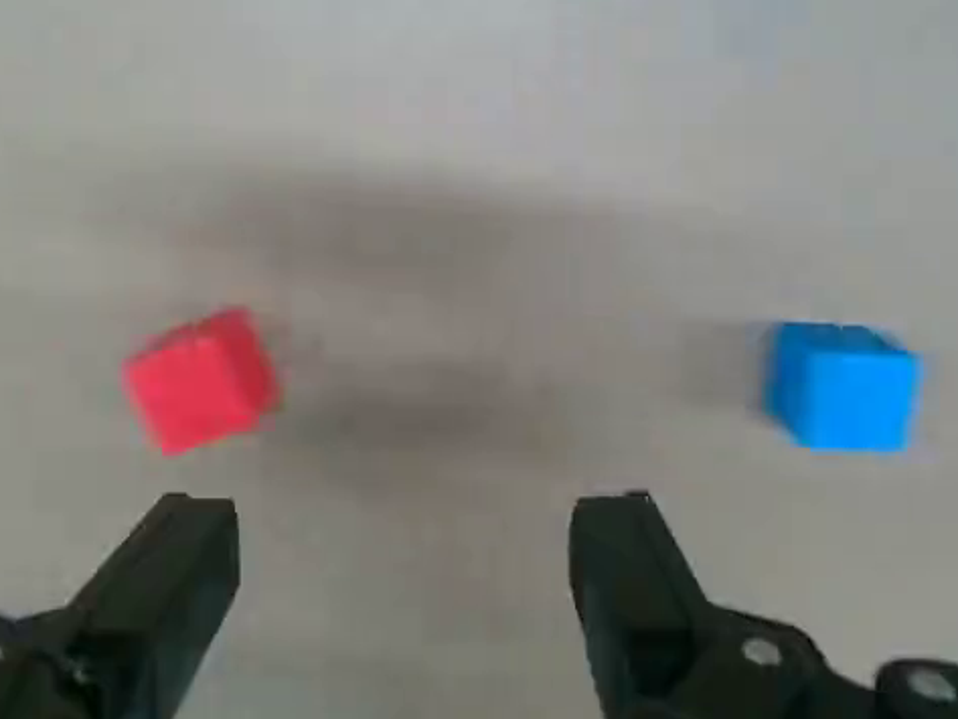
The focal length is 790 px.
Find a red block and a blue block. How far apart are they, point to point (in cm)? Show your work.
Red block: at (203, 379), depth ~ 25.5 cm
Blue block: at (839, 387), depth ~ 25.9 cm
Gap across the image ~ 21.0 cm
Depth gap = 25.9 - 25.5 = 0.4 cm
Total distance = sqrt(gap across the image**2 + depth gap**2) = sqrt(21.0**2 + 0.4**2) = 21.0 cm
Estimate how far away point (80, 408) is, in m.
0.294
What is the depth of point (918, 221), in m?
0.279
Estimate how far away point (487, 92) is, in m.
0.267
